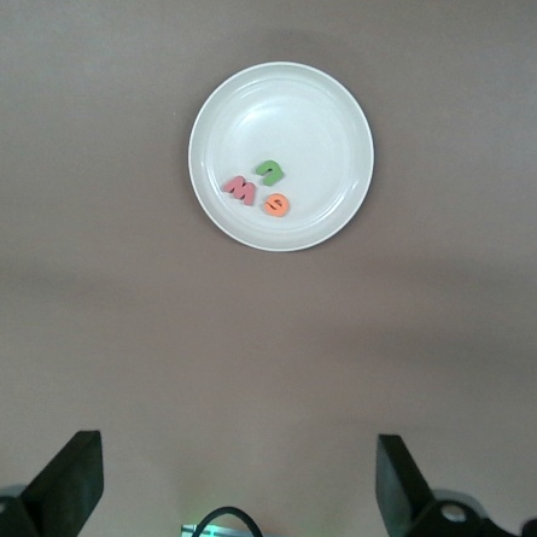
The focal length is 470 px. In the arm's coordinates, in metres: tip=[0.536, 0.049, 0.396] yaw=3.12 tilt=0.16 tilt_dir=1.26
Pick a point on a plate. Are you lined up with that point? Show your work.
Plate: pixel (284, 112)
Going straight down, the gripper lands at: (277, 236)
Gap right in the picture: about 0.009 m
Gap up in the picture: about 0.135 m
Picture right, in the arm's axes = (cos(yaw), sin(yaw)) = (cos(3.12), sin(3.12)) = (-1.000, 0.022)
Picture up, in the arm's axes = (-sin(yaw), cos(yaw)) = (-0.022, -1.000)
Move = gap right * picture right + gap up * picture up = 0.009 * (-1.000, 0.022) + 0.135 * (-0.022, -1.000) = (-0.012, -0.135) m
Goal = tip + move = (0.536, 0.049) + (-0.012, -0.135) = (0.524, -0.086) m
Distance to move = sqrt((-0.012)^2 + (-0.135)^2) = 0.136 m
Lined up (within 0.02 m)? 0.136 >= 0.02, so no
